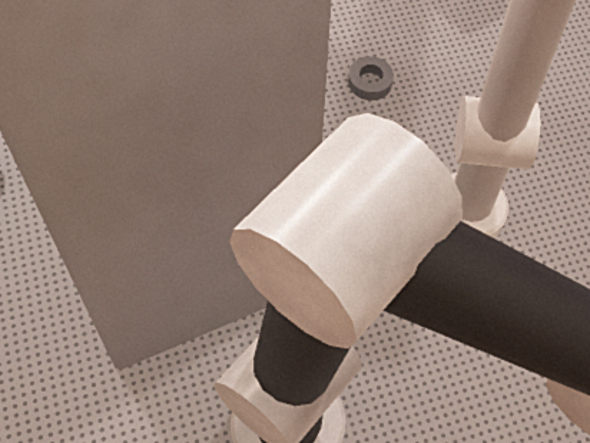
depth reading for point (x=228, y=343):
101.8 centimetres
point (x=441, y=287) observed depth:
50.9 centimetres
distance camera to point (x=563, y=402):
66.6 centimetres
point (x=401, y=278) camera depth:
48.7 centimetres
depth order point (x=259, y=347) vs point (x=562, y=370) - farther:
point (x=259, y=347)
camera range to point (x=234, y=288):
95.6 centimetres
